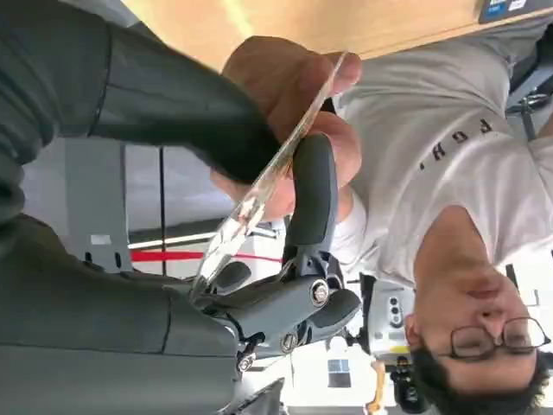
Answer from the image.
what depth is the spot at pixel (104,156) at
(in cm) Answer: That's 124.9cm.
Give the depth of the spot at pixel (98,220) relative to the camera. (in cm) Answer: The spot at pixel (98,220) sits about 117.0cm away.
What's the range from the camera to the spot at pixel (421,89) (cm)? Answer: Depth: 65.4cm.
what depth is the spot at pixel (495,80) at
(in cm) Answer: About 69.6cm from the camera.
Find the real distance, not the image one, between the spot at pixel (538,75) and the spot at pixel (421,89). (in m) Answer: ~0.365m
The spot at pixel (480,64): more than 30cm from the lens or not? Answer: yes
